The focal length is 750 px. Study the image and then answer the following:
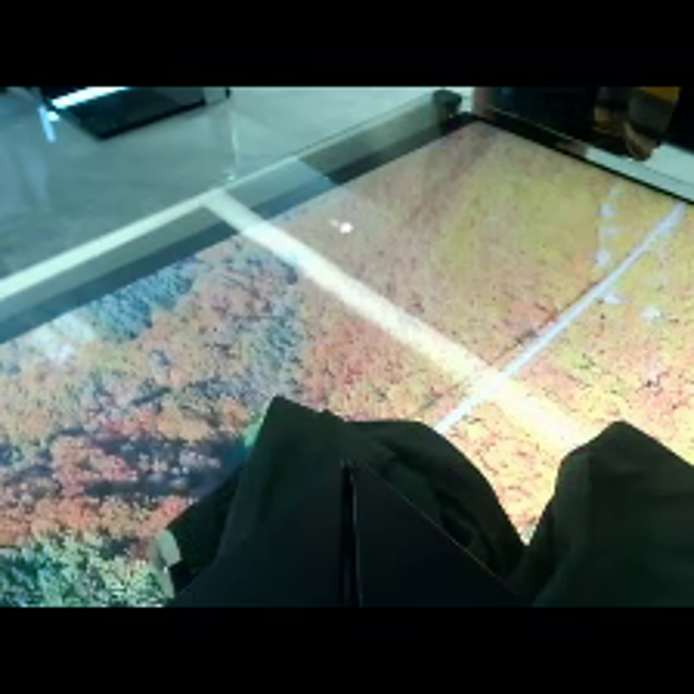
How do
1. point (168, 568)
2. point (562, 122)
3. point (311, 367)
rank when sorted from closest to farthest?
1. point (168, 568)
2. point (311, 367)
3. point (562, 122)

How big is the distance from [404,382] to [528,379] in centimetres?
11.9

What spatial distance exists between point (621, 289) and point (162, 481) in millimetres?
520

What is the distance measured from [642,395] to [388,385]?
235mm

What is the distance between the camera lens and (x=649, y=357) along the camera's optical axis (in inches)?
28.56

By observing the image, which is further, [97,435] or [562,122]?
[562,122]

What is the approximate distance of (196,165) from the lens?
1079 mm

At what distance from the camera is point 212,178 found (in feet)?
3.445

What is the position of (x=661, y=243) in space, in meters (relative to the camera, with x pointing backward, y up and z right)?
(-0.863, 0.135, 0.392)

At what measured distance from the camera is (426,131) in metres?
1.109

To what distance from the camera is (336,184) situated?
3.325ft

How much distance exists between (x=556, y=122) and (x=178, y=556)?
86.5cm

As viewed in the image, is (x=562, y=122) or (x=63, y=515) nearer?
(x=63, y=515)

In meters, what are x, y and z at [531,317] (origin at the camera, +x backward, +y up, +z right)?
(-0.781, 0.044, 0.218)

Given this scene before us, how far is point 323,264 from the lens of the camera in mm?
877

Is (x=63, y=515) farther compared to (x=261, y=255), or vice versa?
(x=261, y=255)

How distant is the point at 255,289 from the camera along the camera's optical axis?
2.788 feet

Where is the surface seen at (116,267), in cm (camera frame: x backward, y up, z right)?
(-90.2, 11.1, -25.1)

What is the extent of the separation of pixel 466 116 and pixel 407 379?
58.6cm

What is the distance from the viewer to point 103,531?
61.7cm

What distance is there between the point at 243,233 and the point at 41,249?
25.5 centimetres

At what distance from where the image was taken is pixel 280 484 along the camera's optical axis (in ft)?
1.701

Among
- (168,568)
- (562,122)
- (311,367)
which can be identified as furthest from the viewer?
(562,122)
